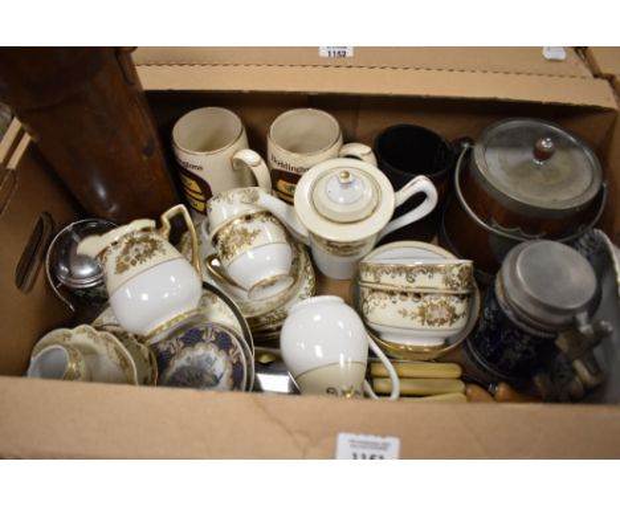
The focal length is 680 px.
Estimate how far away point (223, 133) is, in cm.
78.0
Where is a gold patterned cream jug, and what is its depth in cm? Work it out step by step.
Location: (147, 273)
Edge pixels: (127, 224), (166, 323)
Apparent size = √((166 − 127)² + (323 − 224)²) = 106 px
Physical size ≈ 10.0 cm
Depth = focal length × physical size ÷ apparent size = 680 × 10.0 ÷ 106 = 64.2 cm
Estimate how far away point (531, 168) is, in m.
0.68
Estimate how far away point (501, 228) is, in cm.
69.3
